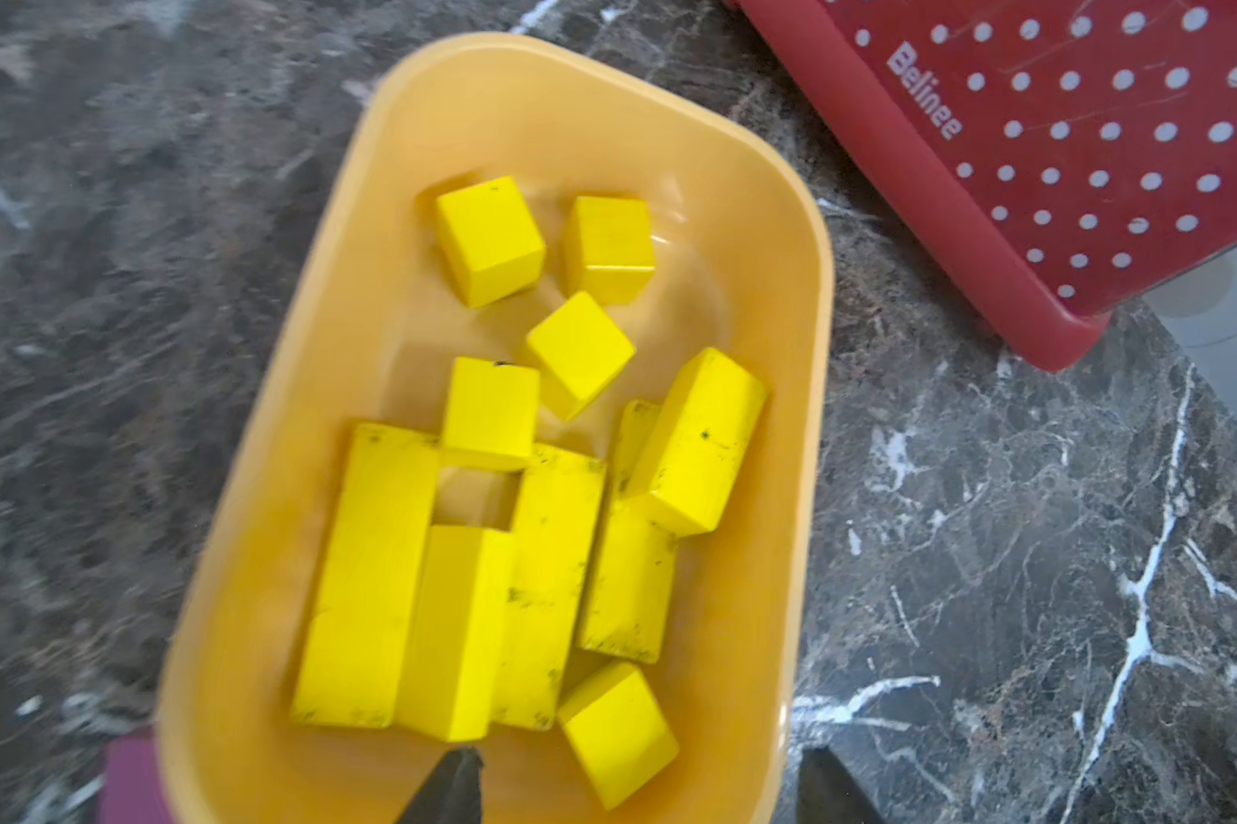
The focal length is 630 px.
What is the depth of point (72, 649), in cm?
19.4
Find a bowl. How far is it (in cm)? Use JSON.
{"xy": [818, 277], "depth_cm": 22.7}
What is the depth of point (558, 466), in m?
0.23
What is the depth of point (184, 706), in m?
0.15
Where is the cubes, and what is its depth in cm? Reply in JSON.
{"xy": [489, 240], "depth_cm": 22.8}
